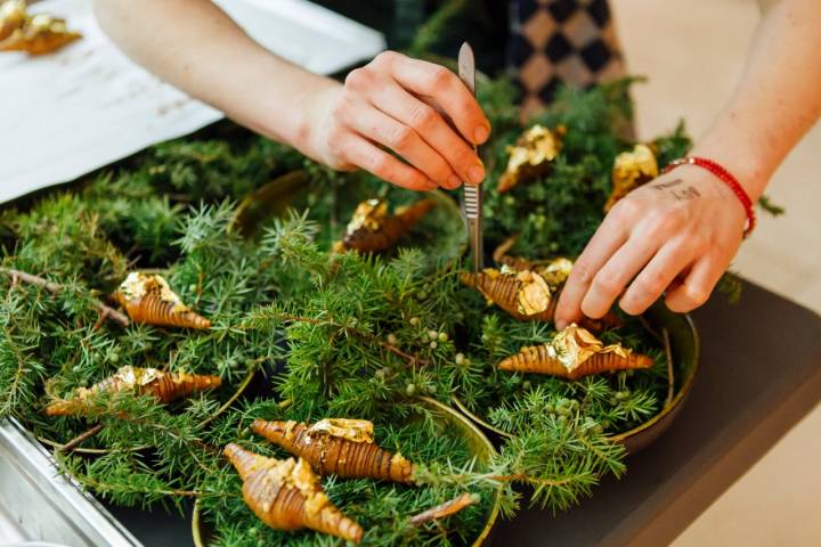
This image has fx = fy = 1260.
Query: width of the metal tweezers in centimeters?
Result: 1.0 centimetres
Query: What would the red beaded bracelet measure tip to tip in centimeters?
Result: 5.8 centimetres
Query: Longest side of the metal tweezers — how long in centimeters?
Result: 14.9 centimetres
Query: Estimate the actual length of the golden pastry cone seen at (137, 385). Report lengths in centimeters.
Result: 10.2 centimetres
